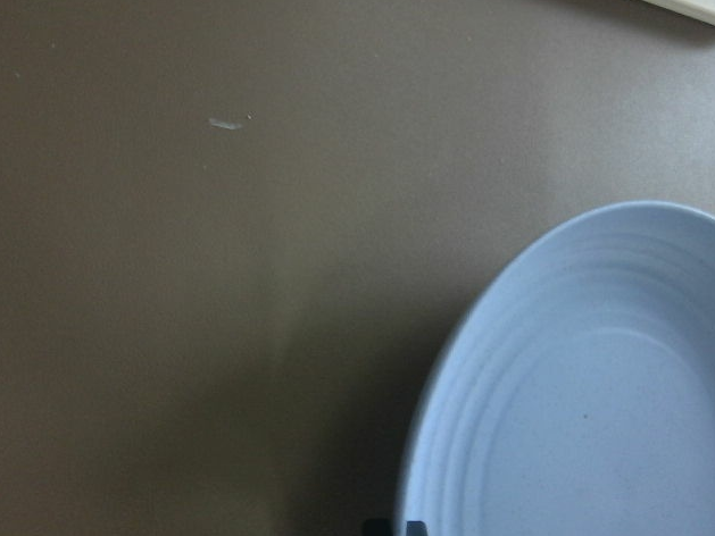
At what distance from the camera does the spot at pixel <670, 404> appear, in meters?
About 0.217 meters.
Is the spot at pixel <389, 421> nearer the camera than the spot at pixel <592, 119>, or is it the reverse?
The spot at pixel <389, 421>.
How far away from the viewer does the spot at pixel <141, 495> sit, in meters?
About 0.163 meters.
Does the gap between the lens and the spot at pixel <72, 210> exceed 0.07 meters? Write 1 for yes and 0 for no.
1
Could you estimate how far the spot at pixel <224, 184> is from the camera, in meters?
About 0.184 meters.
